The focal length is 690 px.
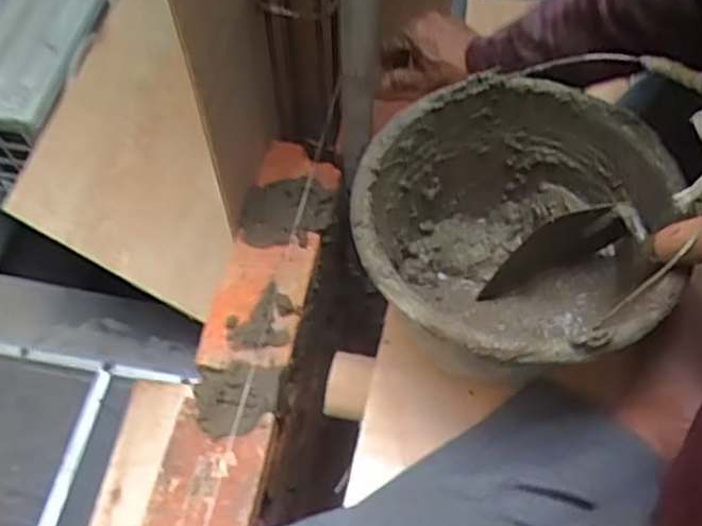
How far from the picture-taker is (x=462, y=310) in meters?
0.60

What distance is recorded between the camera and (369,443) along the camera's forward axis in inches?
23.24

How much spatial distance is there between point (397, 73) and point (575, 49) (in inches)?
9.76

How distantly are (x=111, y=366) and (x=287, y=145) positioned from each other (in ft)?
4.22

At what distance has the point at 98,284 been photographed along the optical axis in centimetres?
208.2

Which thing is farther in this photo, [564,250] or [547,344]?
[564,250]

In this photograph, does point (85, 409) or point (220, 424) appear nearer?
point (220, 424)

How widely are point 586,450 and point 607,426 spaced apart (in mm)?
34

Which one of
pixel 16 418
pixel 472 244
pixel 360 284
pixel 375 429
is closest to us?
pixel 375 429

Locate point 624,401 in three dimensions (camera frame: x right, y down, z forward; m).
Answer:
(0.225, 0.113, 0.557)

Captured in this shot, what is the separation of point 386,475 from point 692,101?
1.436ft

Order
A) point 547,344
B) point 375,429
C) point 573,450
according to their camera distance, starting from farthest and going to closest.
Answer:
point 375,429 → point 573,450 → point 547,344

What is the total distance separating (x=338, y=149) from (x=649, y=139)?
44.9cm

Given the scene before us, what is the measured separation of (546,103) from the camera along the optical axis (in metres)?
0.58

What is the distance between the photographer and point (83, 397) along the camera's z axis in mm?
1876

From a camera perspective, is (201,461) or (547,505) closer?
(547,505)

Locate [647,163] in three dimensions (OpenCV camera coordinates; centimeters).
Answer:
(23.4, -7.9, 54.3)

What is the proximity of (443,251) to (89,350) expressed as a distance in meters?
1.55

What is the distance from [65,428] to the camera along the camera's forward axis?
6.054 feet

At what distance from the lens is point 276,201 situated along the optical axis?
2.770 feet

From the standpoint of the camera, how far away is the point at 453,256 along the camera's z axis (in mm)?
656

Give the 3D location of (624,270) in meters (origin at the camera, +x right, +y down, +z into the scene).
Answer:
(0.229, 0.006, 0.572)

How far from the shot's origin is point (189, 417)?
703 mm
